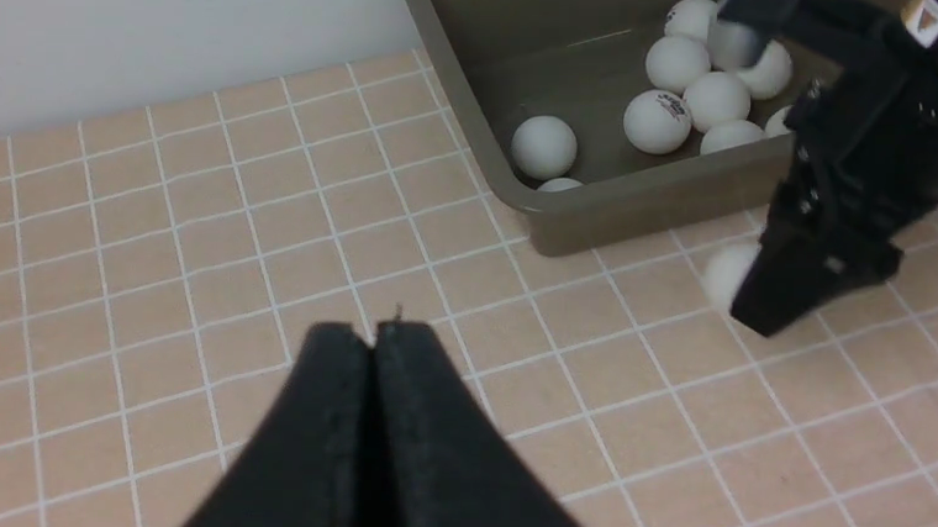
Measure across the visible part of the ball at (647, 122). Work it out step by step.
Physical span ≈ 4.1 cm
Endpoints: (623, 122), (691, 122)
Span in the image = 691 - 623 = 68 px
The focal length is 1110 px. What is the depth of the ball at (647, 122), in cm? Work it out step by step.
Depth = focal length × physical span / span in the image = 1110 × 4.1 / 68 = 66.9 cm
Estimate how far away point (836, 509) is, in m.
0.556
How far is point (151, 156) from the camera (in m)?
0.757
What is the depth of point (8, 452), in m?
0.618
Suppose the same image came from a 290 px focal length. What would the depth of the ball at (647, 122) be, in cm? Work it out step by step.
Depth = focal length × physical span / span in the image = 290 × 4.1 / 68 = 17.5 cm
